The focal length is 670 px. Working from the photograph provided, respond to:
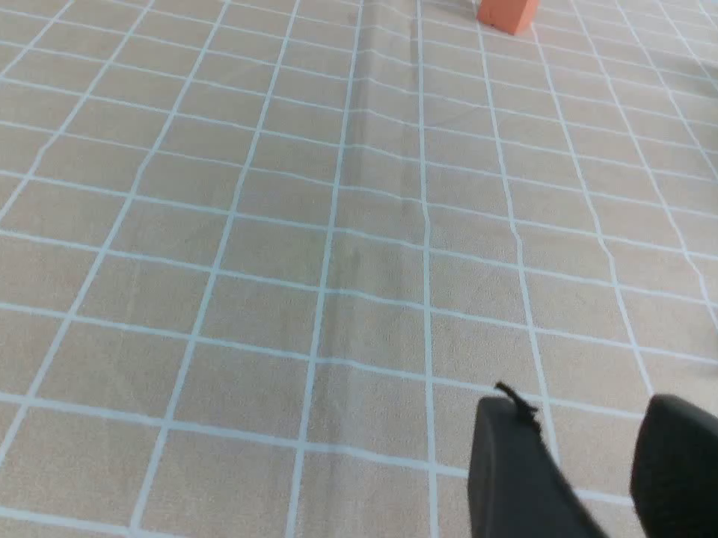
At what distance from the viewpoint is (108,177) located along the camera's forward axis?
0.322 meters

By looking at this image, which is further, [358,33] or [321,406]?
[358,33]

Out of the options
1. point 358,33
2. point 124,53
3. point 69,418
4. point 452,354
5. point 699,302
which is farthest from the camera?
point 358,33

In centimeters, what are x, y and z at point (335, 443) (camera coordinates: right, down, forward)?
(-0.9, 6.3, 24.3)

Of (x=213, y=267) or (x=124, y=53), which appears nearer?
(x=213, y=267)

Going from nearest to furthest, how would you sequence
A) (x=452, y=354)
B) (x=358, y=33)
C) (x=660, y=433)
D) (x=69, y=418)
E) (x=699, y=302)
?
(x=660, y=433) < (x=69, y=418) < (x=452, y=354) < (x=699, y=302) < (x=358, y=33)

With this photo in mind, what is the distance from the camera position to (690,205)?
1.373 ft

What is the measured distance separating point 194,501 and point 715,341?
25.5cm

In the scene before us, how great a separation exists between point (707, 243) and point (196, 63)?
12.52 inches

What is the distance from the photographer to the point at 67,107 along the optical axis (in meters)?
0.356

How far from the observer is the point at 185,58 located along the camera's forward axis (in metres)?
0.419

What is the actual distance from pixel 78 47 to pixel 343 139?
0.561 ft

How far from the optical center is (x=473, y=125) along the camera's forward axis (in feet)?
1.425

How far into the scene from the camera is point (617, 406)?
0.288 m

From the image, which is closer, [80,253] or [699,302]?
[80,253]

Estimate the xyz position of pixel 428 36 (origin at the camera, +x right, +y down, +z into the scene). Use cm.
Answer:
(5.2, -17.7, 52.0)

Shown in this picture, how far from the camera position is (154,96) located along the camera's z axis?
0.381 meters

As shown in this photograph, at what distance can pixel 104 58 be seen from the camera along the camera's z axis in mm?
400

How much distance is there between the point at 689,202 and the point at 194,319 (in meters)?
0.311

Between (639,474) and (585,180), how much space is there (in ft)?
1.063

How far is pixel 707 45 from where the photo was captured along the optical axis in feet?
2.069

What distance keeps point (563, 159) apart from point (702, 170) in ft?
0.331

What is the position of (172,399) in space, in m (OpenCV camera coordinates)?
(-0.067, 0.047, 0.240)
